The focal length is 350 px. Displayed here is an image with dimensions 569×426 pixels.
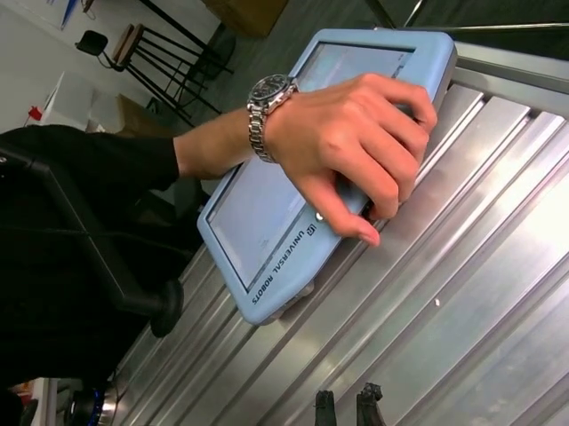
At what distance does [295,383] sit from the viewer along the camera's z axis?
0.267 meters

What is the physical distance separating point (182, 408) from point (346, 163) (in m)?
0.294

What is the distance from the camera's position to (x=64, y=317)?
390mm

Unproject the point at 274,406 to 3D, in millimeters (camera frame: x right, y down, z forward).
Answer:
(-7, 146, 271)

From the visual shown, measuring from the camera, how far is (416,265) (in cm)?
23.9

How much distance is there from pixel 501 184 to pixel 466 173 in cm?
2.3

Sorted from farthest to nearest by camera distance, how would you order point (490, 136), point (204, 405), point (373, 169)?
point (204, 405)
point (490, 136)
point (373, 169)

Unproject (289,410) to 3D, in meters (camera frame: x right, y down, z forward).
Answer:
(0.004, 0.145, 0.263)

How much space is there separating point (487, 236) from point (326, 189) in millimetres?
110

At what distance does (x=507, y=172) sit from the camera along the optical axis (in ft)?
0.724

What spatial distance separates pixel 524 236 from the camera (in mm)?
205

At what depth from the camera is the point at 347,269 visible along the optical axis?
270 millimetres

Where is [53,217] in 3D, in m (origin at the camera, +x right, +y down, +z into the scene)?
(-0.252, 0.000, 0.383)

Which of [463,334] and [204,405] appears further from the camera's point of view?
[204,405]

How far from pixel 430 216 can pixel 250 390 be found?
19.8 cm

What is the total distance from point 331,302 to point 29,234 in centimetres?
32.4

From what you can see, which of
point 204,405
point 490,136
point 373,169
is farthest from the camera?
point 204,405

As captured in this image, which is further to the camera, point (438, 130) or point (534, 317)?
point (438, 130)

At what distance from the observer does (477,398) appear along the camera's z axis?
197mm

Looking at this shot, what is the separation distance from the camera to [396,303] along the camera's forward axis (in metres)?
0.240

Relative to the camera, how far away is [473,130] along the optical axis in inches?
9.50

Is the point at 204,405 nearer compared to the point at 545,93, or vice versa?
the point at 545,93

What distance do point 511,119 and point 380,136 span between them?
12.2 centimetres
